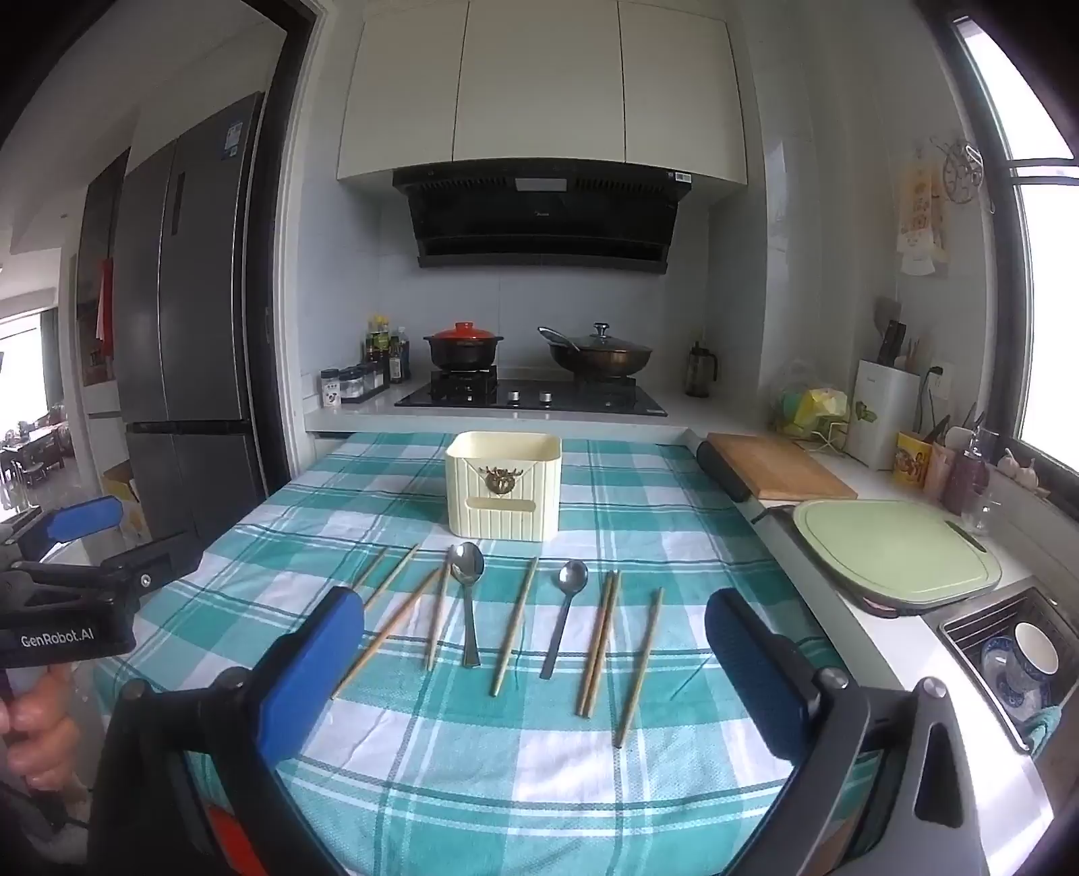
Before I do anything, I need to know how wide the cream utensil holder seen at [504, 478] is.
Roughly 159 mm.
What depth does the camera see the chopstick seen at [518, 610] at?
Roughly 449 mm from the viewpoint.
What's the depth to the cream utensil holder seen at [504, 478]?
It's roughly 562 mm from the lens.
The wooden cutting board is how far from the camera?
It's roughly 681 mm from the lens.
